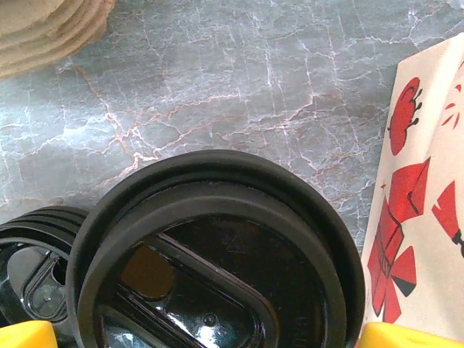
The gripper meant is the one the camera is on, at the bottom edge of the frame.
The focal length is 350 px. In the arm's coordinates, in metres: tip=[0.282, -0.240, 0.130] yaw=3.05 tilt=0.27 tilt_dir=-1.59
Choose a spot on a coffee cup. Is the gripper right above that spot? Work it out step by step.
Coffee cup: at (214, 279)
Where the gripper would land: (206, 331)
Gap right in the picture ≈ 0.002 m
Gap up in the picture ≈ 0.017 m
Picture right, in the arm's axes = (cos(yaw), sin(yaw)) = (cos(3.05), sin(3.05)) = (-0.996, 0.091)
Picture up, in the arm's axes = (-sin(yaw), cos(yaw)) = (-0.091, -0.996)
Move = gap right × picture right + gap up × picture up = 0.002 × (-0.996, 0.091) + 0.017 × (-0.091, -0.996) = (-0.004, -0.017) m
Goal = tip + move = (0.282, -0.240) + (-0.004, -0.017) = (0.278, -0.257) m
Distance to move = √((-0.004)² + (-0.017)²) = 0.017 m
Lined up (within 0.02 m)? 0.017 < 0.02, so yes
